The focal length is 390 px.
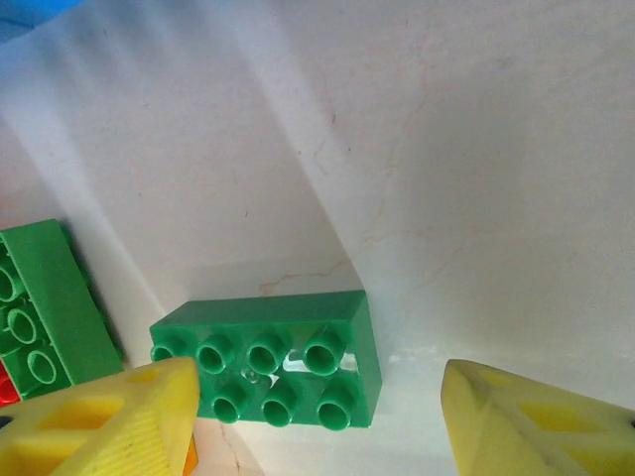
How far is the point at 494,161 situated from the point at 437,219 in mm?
19

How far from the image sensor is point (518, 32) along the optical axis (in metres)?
0.08

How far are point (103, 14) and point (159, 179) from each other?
0.05 metres

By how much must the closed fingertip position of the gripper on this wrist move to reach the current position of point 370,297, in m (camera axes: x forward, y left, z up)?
(0.017, -0.014, 0.017)

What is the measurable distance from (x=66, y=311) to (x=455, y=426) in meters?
0.13

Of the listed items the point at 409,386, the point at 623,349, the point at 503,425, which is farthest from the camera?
the point at 409,386

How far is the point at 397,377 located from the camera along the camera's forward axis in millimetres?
115

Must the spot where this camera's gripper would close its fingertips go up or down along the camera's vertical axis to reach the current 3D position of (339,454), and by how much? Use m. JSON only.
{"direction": "down", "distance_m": 0.039}

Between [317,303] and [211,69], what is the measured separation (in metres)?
0.07

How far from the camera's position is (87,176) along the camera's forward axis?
0.13m

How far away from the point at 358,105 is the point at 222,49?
0.04 metres

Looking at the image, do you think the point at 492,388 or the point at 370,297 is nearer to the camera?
the point at 492,388

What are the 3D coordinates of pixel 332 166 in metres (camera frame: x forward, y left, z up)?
(0.105, -0.005, 0.019)

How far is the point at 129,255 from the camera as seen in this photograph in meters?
0.14

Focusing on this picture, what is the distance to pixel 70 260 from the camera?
13.8cm

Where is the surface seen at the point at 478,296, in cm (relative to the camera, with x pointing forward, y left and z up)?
(10.1, -4.3, -1.5)

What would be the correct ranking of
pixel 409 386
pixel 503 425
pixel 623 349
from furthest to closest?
pixel 409 386
pixel 623 349
pixel 503 425

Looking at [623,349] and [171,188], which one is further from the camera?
[171,188]

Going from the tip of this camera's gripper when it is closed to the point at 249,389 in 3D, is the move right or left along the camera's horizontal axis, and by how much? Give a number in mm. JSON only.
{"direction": "left", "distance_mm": 20}

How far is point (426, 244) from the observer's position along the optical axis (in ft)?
0.34

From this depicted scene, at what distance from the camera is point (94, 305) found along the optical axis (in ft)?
0.46

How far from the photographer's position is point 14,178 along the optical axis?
5.71 inches

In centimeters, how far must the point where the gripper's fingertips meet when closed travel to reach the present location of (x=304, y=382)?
1.2

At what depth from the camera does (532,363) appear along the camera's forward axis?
0.10m

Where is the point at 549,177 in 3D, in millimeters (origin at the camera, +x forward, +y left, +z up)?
(89, -54, 14)

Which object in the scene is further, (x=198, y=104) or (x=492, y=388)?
(x=198, y=104)

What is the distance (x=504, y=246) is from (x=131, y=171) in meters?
0.11
